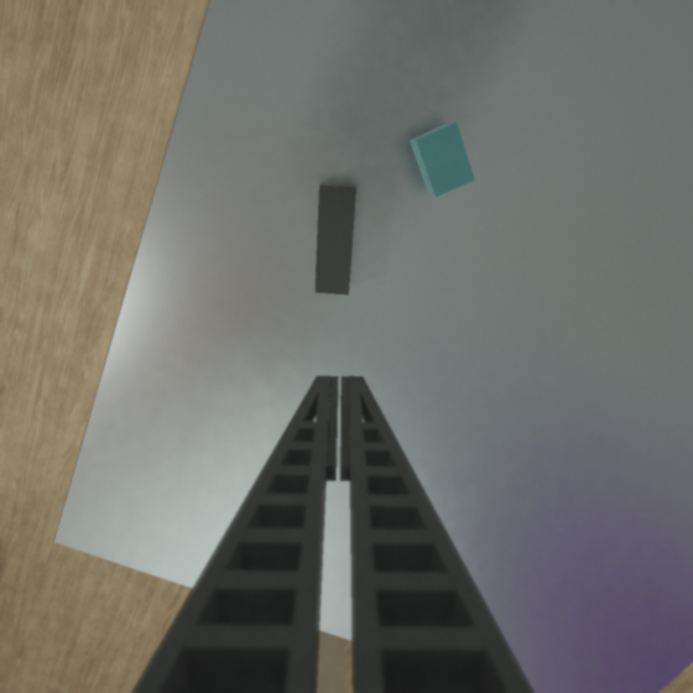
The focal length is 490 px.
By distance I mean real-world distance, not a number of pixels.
Could you work out the distance between the spot at (87, 306) and the spot at (61, 156)?
Answer: Roughly 0.4m
farther from camera: the block at (334, 238) than the spot at (61, 156)?
Answer: No
Depth reading at the spot at (94, 369)?
Answer: Roughly 1.5m
I'd like the distance from the camera to the spot at (467, 374).
Answer: Roughly 0.5m
For this image, determine the depth of the spot at (17, 371).
Answer: Roughly 1.5m
For this image, determine the depth of the spot at (87, 306).
Answer: Roughly 1.4m
distance from the block at (334, 238) to the spot at (17, 371)?
Answer: Roughly 1.5m
How far is the spot at (573, 119) from me, looking through this camera?
Answer: Roughly 0.4m
